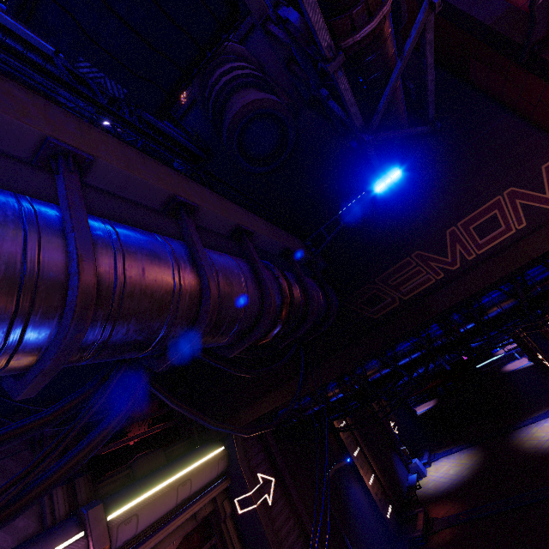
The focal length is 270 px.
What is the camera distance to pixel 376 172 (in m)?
9.25

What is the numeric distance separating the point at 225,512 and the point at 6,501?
1030 cm

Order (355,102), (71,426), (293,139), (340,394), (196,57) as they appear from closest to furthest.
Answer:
1. (71,426)
2. (355,102)
3. (196,57)
4. (293,139)
5. (340,394)

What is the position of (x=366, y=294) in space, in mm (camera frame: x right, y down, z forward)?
(2903, 635, 8641)

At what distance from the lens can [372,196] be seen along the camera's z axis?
9.16 m

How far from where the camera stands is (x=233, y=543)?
9711 millimetres

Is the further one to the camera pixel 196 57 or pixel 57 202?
pixel 196 57

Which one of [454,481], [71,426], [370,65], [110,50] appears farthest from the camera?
[454,481]

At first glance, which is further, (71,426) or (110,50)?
(110,50)

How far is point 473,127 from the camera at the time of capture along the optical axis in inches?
311

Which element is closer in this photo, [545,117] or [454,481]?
[545,117]

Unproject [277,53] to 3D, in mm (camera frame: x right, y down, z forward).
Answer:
(98, -7236, 8992)

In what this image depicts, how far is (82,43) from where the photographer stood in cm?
709

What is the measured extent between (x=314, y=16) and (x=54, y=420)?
679 centimetres

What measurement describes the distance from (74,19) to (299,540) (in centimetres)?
1798

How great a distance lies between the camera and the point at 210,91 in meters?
11.0

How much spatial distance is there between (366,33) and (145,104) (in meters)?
7.10

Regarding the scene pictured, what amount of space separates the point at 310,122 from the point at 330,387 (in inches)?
456

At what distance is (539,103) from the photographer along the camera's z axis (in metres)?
6.56

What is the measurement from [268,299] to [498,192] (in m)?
7.04

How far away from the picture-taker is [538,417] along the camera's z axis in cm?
1973

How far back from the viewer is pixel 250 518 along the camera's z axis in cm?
989

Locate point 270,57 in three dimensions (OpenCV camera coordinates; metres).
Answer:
(-0.19, -10.50, 13.31)
